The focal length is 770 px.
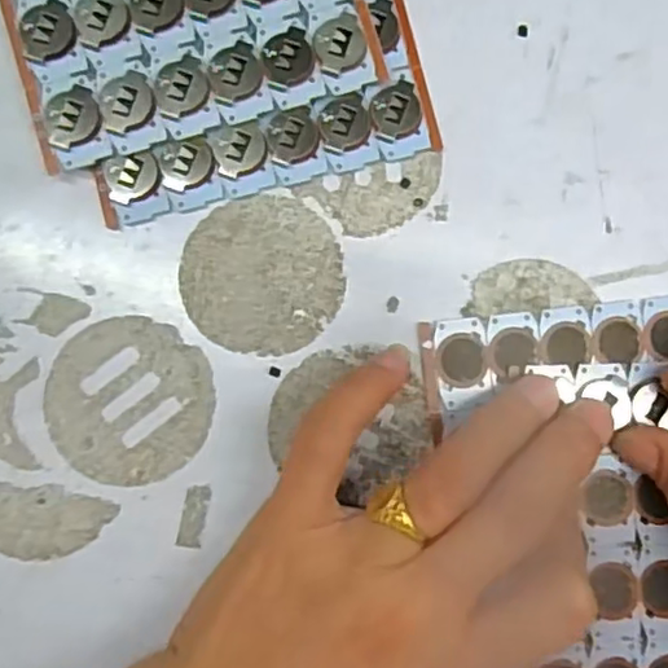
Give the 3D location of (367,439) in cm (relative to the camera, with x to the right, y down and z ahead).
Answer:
(1.2, 3.5, 25.9)

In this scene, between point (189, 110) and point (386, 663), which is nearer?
point (386, 663)

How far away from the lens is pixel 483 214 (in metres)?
0.263

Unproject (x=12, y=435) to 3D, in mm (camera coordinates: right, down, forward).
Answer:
(-105, 33, 260)

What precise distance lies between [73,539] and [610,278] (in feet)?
0.656

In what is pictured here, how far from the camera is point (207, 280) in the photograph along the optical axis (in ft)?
0.859

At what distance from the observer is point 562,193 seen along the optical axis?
0.263 metres

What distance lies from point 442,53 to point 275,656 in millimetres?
200

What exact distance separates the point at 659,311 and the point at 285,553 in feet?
0.488

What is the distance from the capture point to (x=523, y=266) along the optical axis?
10.34 inches

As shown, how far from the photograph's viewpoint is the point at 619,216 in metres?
0.263

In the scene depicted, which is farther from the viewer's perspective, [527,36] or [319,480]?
[527,36]

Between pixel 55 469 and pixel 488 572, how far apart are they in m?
0.143

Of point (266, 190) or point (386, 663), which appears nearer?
point (386, 663)

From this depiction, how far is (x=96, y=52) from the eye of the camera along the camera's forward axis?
0.254 m

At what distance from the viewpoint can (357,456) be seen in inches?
10.24

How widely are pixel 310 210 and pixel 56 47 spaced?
99 millimetres

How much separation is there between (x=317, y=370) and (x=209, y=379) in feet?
0.119

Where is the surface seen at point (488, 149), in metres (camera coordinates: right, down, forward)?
(0.055, -0.065, 0.264)

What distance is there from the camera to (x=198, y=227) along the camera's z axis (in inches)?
10.34

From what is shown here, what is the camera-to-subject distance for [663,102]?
0.264m
